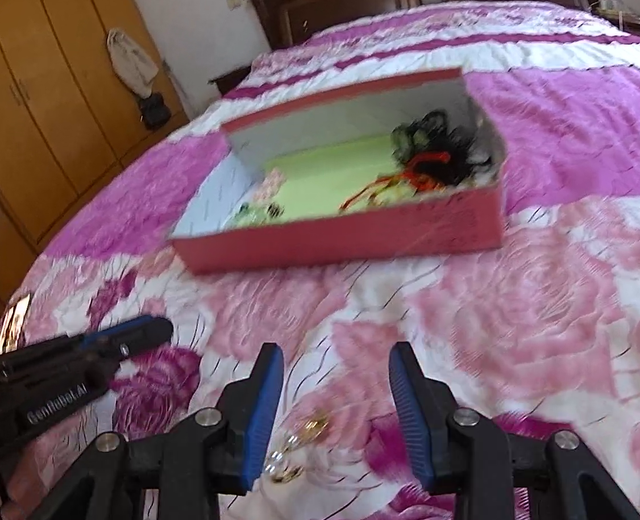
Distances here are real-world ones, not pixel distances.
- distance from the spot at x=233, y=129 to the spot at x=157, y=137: 218.9 centimeters
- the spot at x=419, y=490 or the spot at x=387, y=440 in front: the spot at x=419, y=490
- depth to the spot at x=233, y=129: 37.0 centimeters
